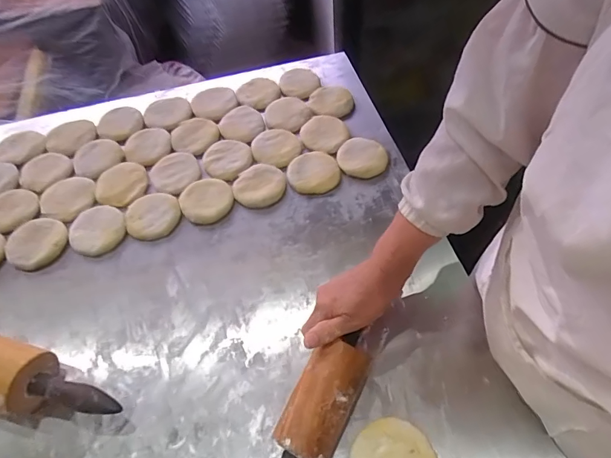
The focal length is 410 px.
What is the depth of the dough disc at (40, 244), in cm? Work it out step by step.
Opposite edges: (5, 243), (68, 243)
True span ≈ 9.3 cm
Span in the image = 68 - 5 = 63 px
Distance = focal length × true span / span in the image = 410 × 9.3 / 63 = 60.5 cm
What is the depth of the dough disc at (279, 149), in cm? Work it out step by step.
Opposite edges: (250, 148), (303, 148)
True span ≈ 9.1 cm
Span in the image = 303 - 250 = 53 px
Distance = focal length × true span / span in the image = 410 × 9.1 / 53 = 70.4 cm
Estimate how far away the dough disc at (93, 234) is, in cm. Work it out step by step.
Opposite edges: (68, 231), (126, 231)
True span ≈ 8.8 cm
Span in the image = 126 - 68 = 58 px
Distance = focal length × true span / span in the image = 410 × 8.8 / 58 = 62.2 cm
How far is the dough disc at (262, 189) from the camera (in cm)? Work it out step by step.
Opposite edges: (232, 186), (287, 186)
True span ≈ 8.9 cm
Span in the image = 287 - 232 = 55 px
Distance = focal length × true span / span in the image = 410 × 8.9 / 55 = 66.3 cm
